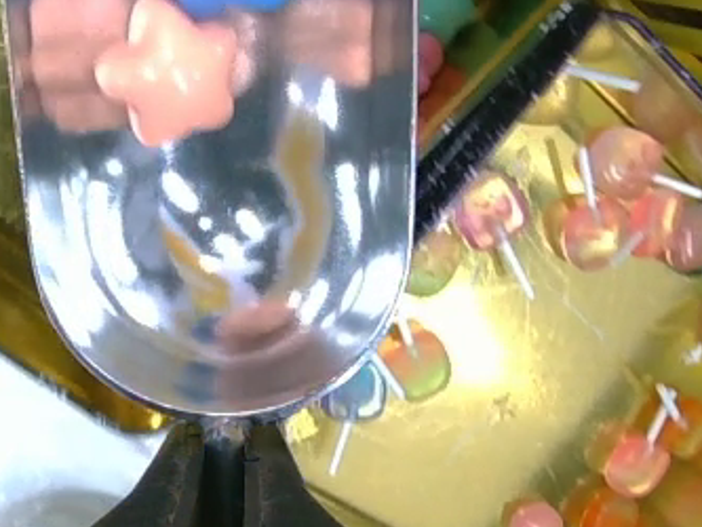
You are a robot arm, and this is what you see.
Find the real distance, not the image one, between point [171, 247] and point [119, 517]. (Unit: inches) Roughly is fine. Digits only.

2

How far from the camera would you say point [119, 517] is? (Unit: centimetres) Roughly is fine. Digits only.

9

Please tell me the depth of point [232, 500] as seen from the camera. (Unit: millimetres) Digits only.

102

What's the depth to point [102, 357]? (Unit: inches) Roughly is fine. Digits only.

5

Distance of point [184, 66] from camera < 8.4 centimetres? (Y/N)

N

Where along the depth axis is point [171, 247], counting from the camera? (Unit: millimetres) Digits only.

131

